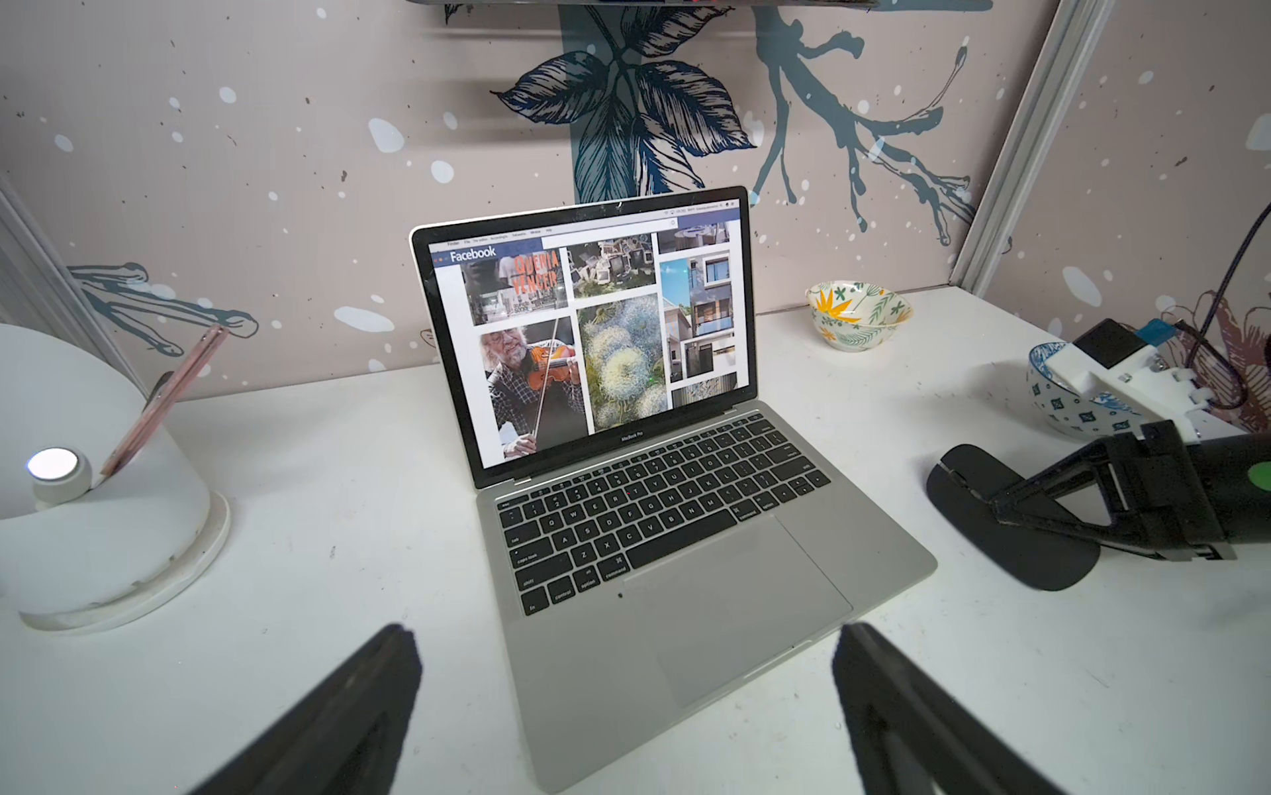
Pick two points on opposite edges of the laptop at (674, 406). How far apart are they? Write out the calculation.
Real size ~ 34.7 cm
Opposite edges: (627, 199), (738, 686)
Apparent size = sqrt((738 - 627)**2 + (686 - 199)**2) = 499 px
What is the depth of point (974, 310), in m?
0.663
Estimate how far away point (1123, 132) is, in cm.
55.2
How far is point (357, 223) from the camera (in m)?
0.512
